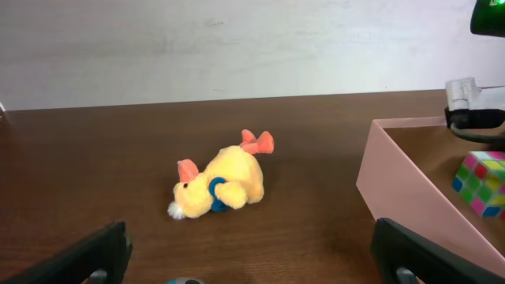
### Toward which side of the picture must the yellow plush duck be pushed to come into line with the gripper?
Right.

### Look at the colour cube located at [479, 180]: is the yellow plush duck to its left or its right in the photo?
Left.

